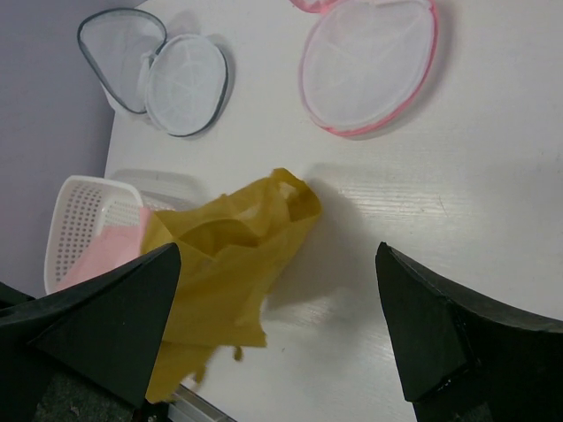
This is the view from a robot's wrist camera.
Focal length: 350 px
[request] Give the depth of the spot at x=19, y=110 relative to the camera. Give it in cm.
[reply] 68.1 centimeters
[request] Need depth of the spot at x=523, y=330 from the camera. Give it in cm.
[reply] 5.8 centimeters
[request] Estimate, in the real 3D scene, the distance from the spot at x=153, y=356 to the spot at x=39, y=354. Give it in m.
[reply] 0.060 meters
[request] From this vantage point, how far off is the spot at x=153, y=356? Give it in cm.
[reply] 12.3 centimeters
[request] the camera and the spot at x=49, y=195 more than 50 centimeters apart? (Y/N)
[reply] Y
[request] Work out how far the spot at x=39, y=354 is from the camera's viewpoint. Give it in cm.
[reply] 6.8 centimeters
